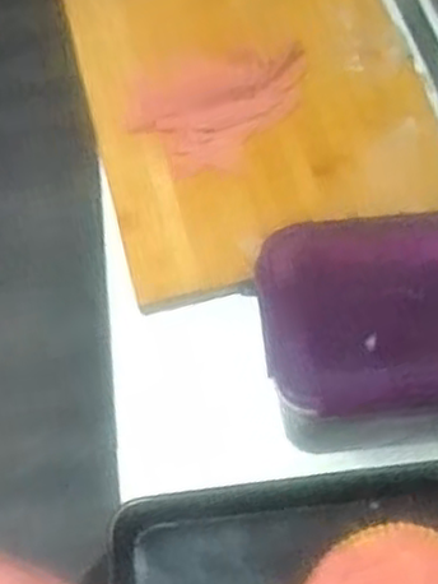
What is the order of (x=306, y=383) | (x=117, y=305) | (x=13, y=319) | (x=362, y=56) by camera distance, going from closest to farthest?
(x=306, y=383) < (x=117, y=305) < (x=362, y=56) < (x=13, y=319)

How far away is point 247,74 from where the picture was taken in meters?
0.84

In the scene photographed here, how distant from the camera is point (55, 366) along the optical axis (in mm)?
1794

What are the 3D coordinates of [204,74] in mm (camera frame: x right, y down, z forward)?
(-13, -200, 842)

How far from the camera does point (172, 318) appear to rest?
2.476 feet

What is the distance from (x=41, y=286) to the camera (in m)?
1.90

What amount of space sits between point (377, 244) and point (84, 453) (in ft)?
3.75

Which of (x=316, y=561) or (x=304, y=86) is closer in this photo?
(x=316, y=561)

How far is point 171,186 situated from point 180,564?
13.23 inches

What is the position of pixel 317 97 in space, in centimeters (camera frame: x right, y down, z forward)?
(9.2, -17.8, 83.0)

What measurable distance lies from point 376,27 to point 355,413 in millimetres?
424

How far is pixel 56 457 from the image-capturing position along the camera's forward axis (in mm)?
1675

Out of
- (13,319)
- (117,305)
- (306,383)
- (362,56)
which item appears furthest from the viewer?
(13,319)

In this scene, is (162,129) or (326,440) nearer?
(326,440)

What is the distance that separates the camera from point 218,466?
2.387ft

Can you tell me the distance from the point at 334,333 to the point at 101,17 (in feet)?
1.53

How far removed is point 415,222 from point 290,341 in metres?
0.13

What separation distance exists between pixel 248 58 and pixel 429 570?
49.3 cm

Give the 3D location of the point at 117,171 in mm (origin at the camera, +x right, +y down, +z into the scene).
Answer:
(-89, -106, 805)

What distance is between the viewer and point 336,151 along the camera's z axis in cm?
81.9

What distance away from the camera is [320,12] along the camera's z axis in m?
0.87

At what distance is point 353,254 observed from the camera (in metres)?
0.63

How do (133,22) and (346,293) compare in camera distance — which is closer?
(346,293)
